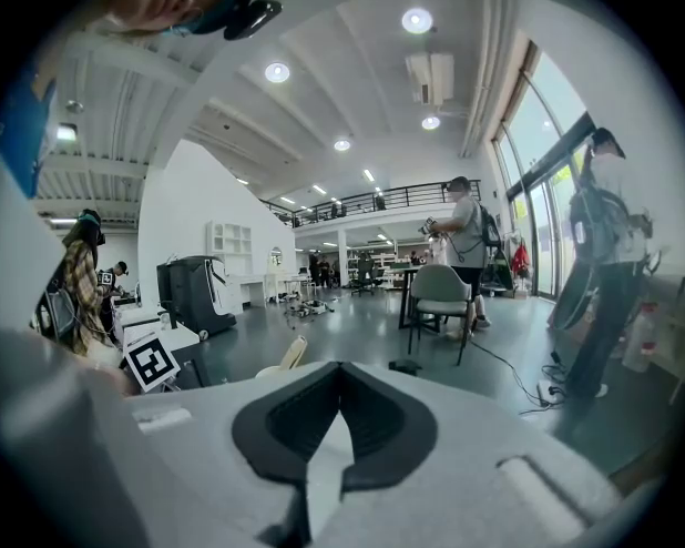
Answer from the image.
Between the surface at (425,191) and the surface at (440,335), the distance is 547 centimetres.
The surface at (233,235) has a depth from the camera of 326 centimetres.
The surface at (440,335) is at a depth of 163 centimetres.
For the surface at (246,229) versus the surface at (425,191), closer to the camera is the surface at (246,229).
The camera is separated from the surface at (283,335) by 196 centimetres.
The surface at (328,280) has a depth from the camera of 651 centimetres.
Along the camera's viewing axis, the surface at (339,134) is 552 centimetres out.
